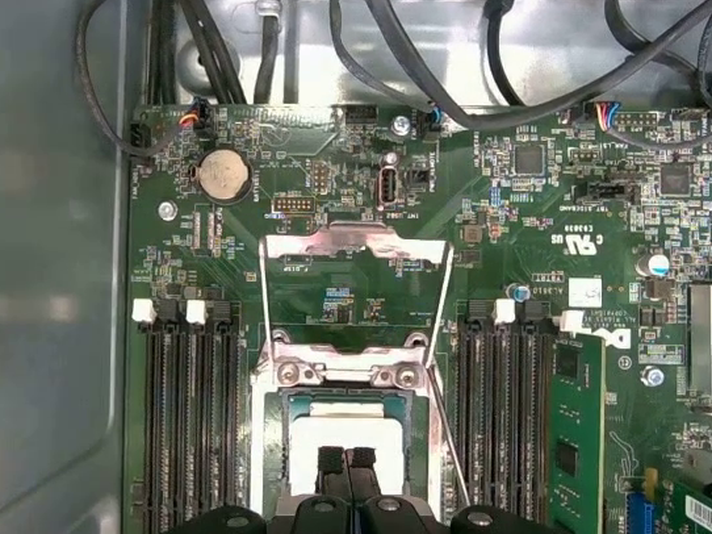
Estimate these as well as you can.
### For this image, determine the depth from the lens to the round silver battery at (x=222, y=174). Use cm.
20.8

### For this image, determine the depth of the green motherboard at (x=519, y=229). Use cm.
20.8

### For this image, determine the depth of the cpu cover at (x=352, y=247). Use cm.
20.6

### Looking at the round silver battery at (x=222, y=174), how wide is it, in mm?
21

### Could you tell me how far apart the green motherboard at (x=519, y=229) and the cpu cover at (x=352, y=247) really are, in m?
0.067

